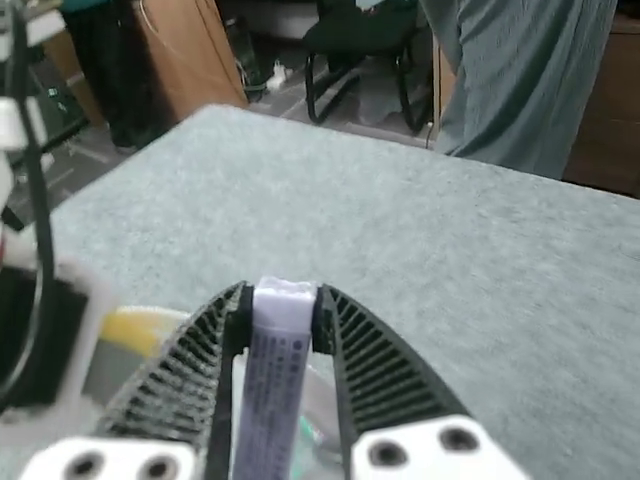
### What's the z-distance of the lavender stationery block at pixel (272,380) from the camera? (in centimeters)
Maybe 12.9 cm.

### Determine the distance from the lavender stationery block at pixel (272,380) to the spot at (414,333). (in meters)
Approximately 0.241 m.

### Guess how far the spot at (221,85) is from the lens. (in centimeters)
174.8 cm, roughly.

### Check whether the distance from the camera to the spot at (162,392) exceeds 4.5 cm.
yes

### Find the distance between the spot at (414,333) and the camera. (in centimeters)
I'd estimate 35.0 cm.

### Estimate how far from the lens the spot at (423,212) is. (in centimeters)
That's 44.0 cm.

